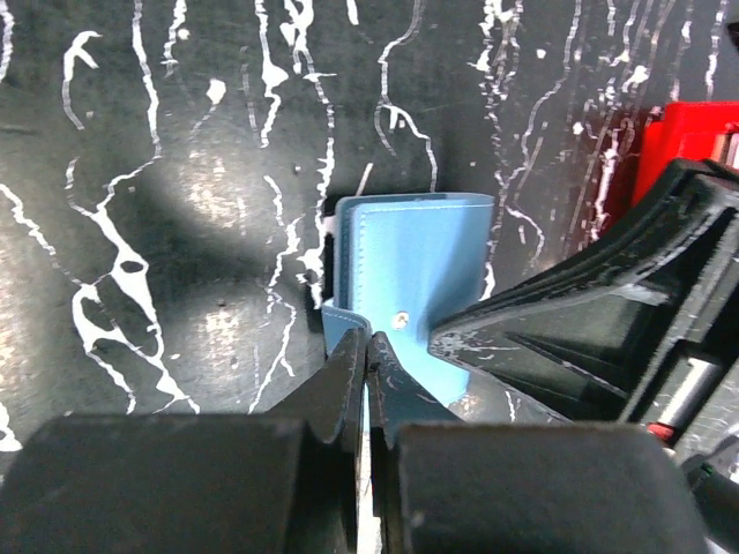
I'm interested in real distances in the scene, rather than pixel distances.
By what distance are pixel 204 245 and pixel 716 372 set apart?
0.578 feet

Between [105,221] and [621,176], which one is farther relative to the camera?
[621,176]

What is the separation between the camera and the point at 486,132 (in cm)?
21.2

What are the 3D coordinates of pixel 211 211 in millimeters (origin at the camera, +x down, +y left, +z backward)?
(-25, 57, -160)

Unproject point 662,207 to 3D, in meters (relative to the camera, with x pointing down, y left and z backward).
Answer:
(-0.027, -0.104, -0.160)

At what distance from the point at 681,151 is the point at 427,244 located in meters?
0.161

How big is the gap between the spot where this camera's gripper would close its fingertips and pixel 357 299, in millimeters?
32

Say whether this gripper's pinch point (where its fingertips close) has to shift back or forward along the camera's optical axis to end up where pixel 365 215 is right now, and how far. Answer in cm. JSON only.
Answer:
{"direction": "forward", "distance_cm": 2.1}

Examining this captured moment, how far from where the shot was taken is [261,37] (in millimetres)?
152

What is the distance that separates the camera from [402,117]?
7.38 inches

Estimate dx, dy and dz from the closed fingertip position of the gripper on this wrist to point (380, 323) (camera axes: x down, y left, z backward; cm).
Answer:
(-0.2, -0.6, -4.0)

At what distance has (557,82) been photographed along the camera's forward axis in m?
0.225

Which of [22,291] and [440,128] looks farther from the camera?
[440,128]

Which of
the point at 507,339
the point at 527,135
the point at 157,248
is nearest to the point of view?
the point at 157,248

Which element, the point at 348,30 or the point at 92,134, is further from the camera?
the point at 348,30

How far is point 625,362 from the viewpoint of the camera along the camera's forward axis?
169mm

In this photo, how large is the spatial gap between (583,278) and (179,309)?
0.149 metres

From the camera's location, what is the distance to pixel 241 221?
166 mm

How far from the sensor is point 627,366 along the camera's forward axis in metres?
0.167

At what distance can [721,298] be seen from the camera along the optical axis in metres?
0.135

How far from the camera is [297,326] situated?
0.625 ft

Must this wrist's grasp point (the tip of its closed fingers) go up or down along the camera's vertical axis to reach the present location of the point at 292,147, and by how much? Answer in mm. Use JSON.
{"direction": "up", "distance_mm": 69}

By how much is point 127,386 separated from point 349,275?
0.091m

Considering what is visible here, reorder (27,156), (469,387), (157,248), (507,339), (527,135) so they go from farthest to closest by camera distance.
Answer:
(469,387) > (527,135) > (507,339) > (157,248) > (27,156)

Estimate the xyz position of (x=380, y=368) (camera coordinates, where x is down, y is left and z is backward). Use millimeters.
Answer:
(20, -2, -105)

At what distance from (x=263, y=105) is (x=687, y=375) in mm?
169

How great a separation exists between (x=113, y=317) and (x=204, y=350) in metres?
0.034
